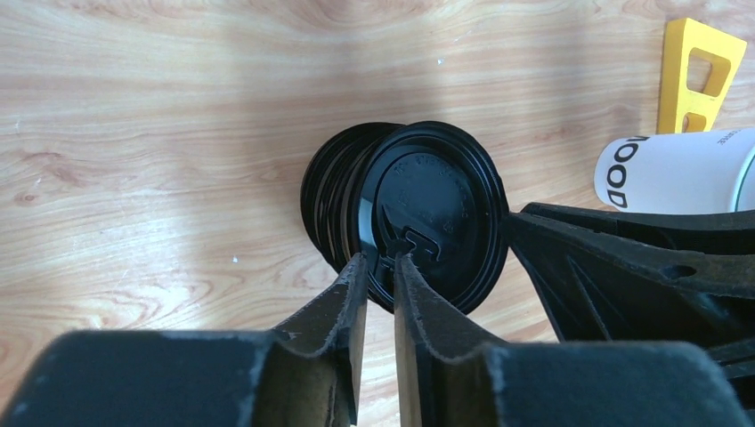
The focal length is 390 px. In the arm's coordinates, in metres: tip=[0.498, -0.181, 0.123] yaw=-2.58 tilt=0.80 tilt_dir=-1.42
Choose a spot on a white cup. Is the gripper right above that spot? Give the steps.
White cup: pixel (675, 173)
Spot straight below the gripper: (317, 217)
Gap right in the image ≈ 0.241 m
Gap up in the image ≈ 0.029 m
Image right, in the arm's axes = (cos(yaw), sin(yaw)) = (cos(-2.58), sin(-2.58)) = (-0.846, -0.533)
Image up, in the arm's axes = (-sin(yaw), cos(yaw)) = (0.533, -0.846)
Move = gap right × image right + gap up × image up = 0.241 × (-0.846, -0.533) + 0.029 × (0.533, -0.846) = (-0.188, -0.153) m
Goal = tip + move = (0.498, -0.181) + (-0.188, -0.153) = (0.310, -0.334) m
Length of the move = √((-0.188)² + (-0.153)²) = 0.242 m
Lined up (within 0.02 m)? 0.242 ≥ 0.02, so no
